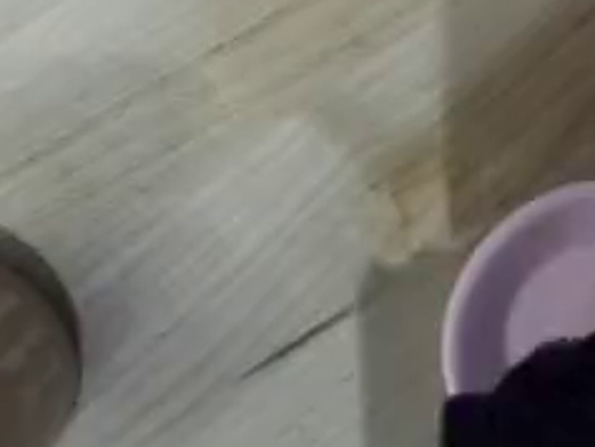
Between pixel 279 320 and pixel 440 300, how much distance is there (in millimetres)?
39

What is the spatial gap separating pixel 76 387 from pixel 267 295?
0.049m

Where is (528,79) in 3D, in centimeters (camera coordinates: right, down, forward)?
(5.4, -3.4, 21.0)

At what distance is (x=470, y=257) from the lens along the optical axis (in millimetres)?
207

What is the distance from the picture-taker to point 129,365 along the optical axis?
224 mm

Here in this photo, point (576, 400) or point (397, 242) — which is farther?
point (397, 242)

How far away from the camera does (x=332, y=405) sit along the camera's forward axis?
0.225 meters

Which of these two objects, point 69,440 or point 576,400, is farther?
point 69,440

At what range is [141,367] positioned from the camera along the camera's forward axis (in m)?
0.224

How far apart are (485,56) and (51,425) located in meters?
0.126

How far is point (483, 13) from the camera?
208 millimetres

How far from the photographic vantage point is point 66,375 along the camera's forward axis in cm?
21.3

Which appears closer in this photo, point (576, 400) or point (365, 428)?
point (576, 400)

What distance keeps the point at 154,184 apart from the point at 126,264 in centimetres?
2.0

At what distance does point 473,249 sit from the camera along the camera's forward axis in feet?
0.711

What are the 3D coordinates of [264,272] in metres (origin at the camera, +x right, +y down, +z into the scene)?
(-0.007, 0.012, 0.219)

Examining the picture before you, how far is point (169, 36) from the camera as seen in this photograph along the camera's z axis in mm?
210

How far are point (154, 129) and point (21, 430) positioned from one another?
0.072 metres

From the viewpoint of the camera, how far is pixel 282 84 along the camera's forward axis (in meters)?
0.212

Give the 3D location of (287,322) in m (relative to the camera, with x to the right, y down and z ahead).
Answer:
(-0.002, 0.024, 0.221)

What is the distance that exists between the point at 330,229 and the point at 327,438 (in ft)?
0.173
